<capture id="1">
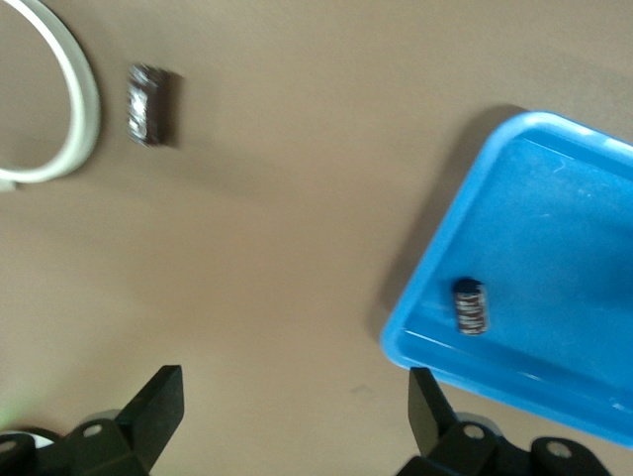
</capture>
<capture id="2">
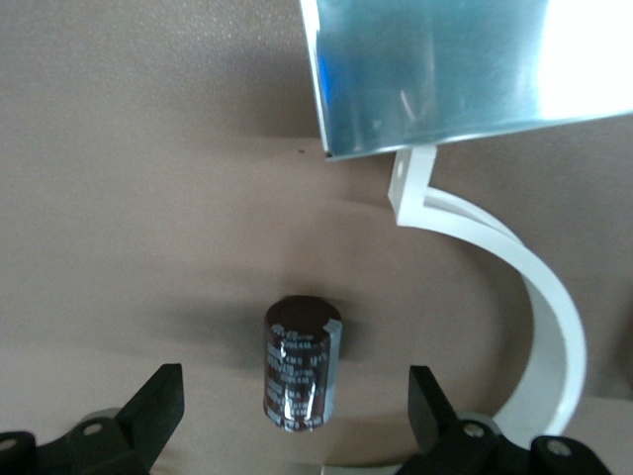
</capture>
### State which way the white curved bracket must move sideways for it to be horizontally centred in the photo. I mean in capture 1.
right

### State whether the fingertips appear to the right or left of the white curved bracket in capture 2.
left

